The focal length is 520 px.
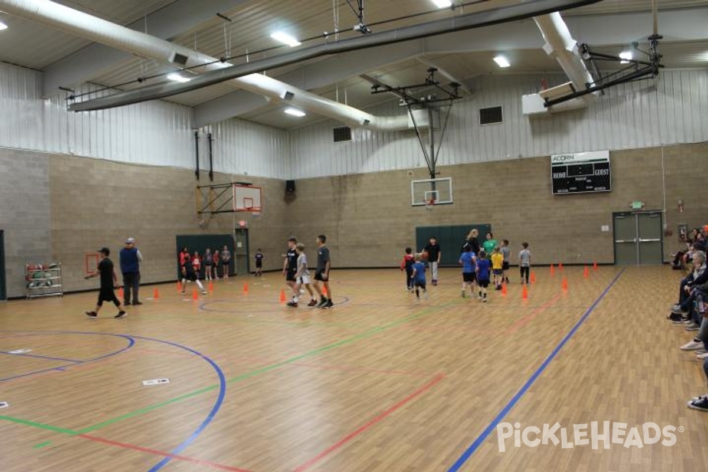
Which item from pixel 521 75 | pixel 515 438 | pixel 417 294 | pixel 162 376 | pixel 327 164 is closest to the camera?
pixel 515 438

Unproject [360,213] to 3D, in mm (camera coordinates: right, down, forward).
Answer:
(373, -1217, 28828)

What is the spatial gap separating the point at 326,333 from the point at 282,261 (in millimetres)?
20778

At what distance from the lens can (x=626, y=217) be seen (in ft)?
76.5

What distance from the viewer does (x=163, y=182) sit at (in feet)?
77.2

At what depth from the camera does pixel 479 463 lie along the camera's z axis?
12.4ft

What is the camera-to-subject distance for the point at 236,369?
6984mm

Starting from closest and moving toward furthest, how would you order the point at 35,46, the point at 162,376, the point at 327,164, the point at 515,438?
the point at 515,438
the point at 162,376
the point at 35,46
the point at 327,164

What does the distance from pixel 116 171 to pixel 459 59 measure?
49.7 ft

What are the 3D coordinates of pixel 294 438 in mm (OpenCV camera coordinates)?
(-499, 1706, 4414)

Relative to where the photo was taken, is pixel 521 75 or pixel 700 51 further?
pixel 521 75

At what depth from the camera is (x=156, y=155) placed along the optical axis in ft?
76.2

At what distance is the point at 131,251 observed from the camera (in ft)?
46.3

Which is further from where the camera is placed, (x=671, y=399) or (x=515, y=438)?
(x=671, y=399)

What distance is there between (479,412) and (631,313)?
22.5ft

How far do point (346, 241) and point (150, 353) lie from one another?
69.9 feet

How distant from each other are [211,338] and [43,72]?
49.7 feet

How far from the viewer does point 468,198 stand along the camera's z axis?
85.7ft

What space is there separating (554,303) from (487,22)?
6691mm

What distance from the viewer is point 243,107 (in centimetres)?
2344

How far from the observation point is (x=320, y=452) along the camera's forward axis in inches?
162

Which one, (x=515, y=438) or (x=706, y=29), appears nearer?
(x=515, y=438)

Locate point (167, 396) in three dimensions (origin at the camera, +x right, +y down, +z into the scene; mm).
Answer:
(-2054, 1774, 5785)
